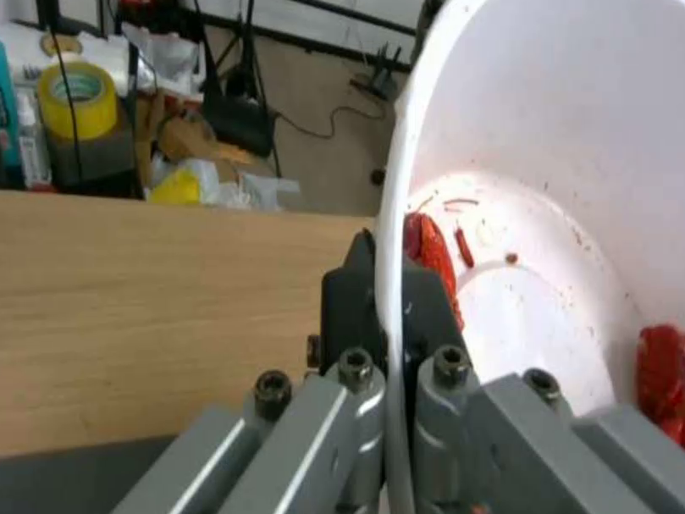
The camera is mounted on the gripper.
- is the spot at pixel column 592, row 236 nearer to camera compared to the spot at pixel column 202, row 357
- Yes.
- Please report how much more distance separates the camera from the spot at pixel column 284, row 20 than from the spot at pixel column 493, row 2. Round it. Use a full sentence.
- Along the viewing axis, the spot at pixel column 284, row 20 lies beyond the spot at pixel column 493, row 2 by 256 centimeters.
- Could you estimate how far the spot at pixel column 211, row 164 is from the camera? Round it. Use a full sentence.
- The z-distance from the camera to the spot at pixel column 211, row 164 is 163 centimeters.
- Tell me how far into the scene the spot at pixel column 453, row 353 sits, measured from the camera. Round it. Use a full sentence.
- Judging by eye, the spot at pixel column 453, row 353 is 10 centimeters from the camera.
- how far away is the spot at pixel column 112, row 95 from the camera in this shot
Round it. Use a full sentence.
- The spot at pixel column 112, row 95 lies at roughly 78 centimeters from the camera.
